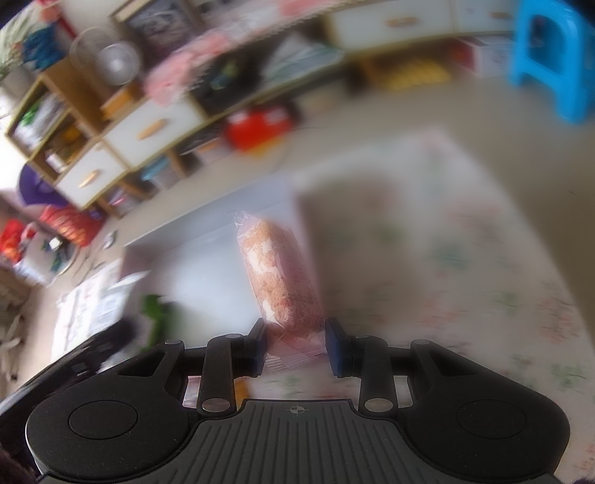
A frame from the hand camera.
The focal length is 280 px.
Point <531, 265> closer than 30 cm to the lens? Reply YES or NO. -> YES
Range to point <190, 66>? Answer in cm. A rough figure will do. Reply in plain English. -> The z-distance from the camera to point <190, 66> is 68 cm.
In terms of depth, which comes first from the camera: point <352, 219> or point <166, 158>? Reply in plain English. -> Of point <352, 219> and point <166, 158>, the lower depth value goes to point <352, 219>.
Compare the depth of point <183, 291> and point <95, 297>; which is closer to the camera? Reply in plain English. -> Looking at point <183, 291> and point <95, 297>, the camera sits closer to point <183, 291>.
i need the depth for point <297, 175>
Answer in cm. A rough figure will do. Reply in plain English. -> The distance between the lens and point <297, 175> is 34 cm.
